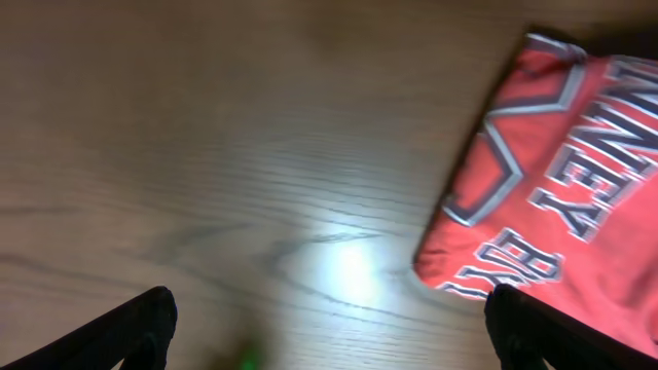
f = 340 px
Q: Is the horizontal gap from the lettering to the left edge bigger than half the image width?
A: yes
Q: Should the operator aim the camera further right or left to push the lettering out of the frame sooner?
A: left
